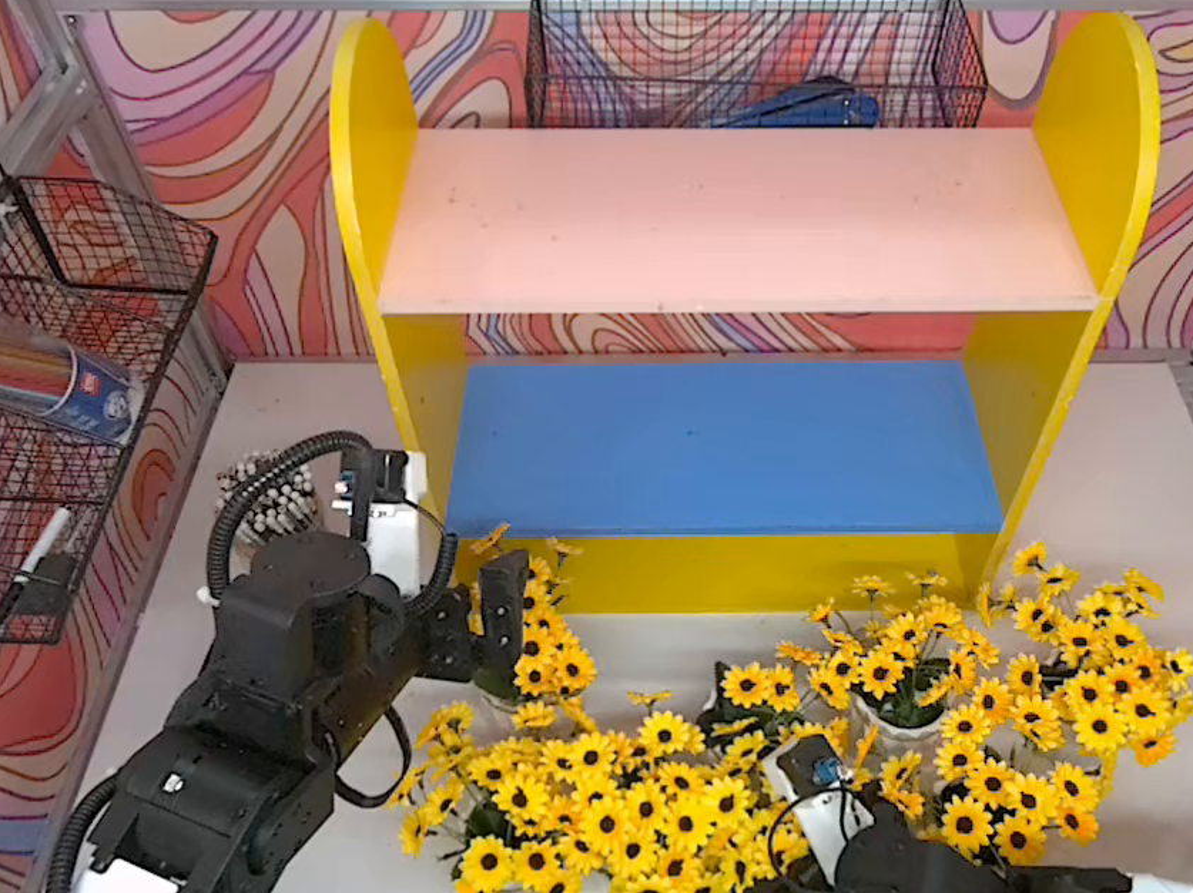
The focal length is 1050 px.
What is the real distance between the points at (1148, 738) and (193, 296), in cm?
86.2
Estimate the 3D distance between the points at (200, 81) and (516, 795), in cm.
72.7
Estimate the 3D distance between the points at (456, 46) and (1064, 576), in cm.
72.0
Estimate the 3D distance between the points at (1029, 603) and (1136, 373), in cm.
52.1
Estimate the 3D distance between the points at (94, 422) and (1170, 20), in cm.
98.0
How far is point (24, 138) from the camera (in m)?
0.866
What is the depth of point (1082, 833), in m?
0.751
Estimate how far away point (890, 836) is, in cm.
60.8
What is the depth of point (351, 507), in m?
0.566
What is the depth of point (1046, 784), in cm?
73.7
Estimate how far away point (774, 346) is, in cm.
126.6
